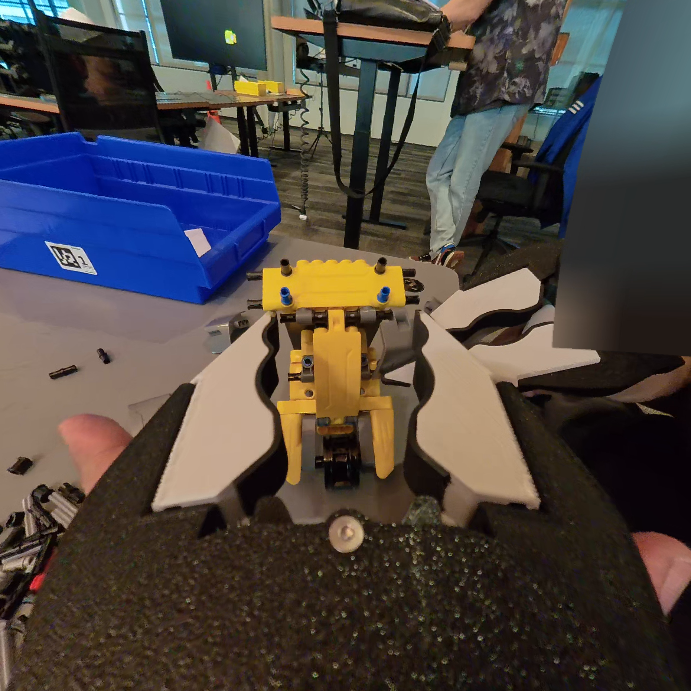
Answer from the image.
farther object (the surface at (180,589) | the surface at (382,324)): The surface at (382,324).
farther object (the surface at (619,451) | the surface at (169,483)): The surface at (619,451).
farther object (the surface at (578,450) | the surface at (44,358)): The surface at (578,450).
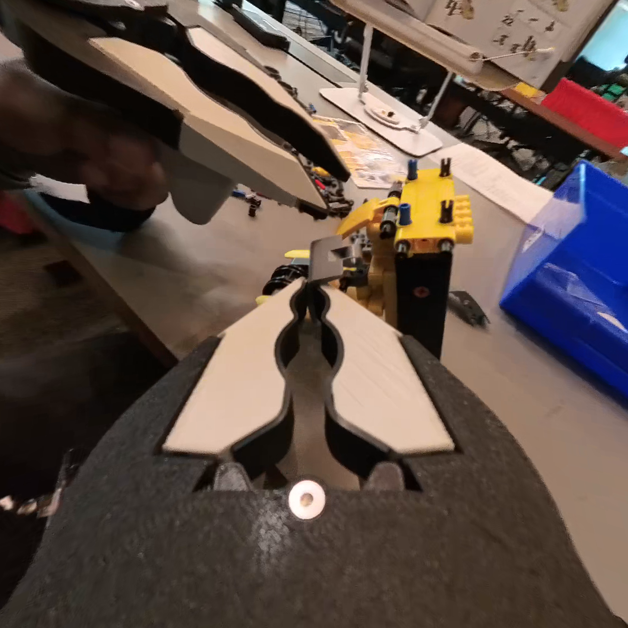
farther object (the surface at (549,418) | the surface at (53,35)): The surface at (549,418).
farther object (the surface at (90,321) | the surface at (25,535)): The surface at (90,321).
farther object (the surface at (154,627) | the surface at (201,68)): The surface at (201,68).
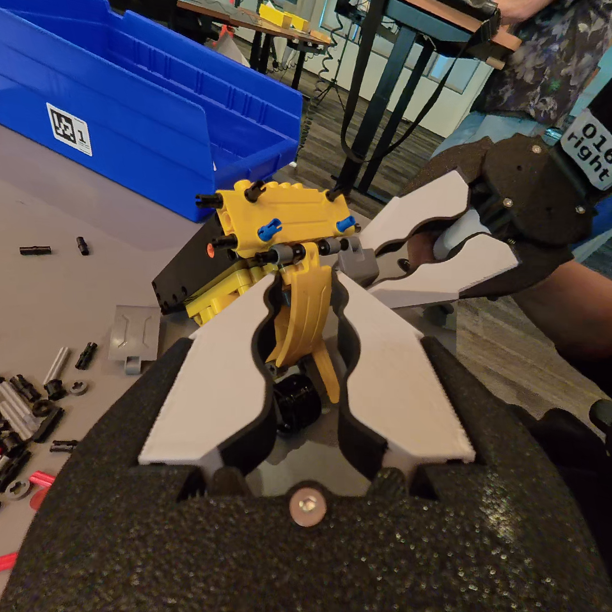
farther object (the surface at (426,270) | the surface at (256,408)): The surface at (426,270).
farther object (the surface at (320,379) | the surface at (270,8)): The surface at (270,8).
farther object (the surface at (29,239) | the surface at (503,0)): The surface at (503,0).
